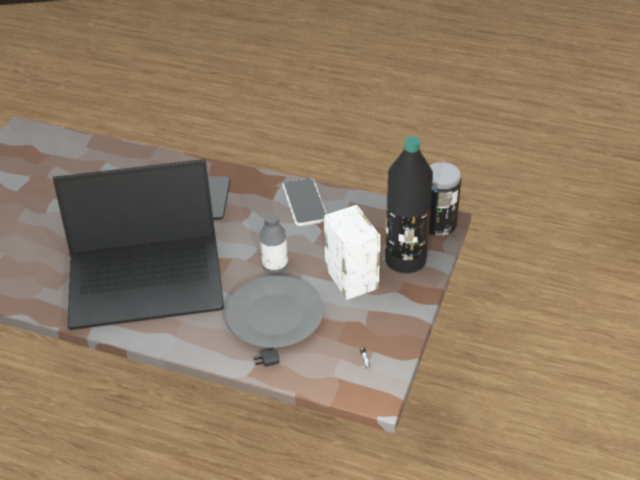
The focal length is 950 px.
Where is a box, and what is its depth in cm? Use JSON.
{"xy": [352, 251], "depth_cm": 185.0}
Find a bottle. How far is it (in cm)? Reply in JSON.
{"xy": [408, 209], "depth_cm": 186.7}
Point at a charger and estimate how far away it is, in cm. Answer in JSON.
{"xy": [268, 358], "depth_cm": 180.2}
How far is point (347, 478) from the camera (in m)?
2.630
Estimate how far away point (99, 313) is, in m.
1.905
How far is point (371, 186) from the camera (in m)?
3.547
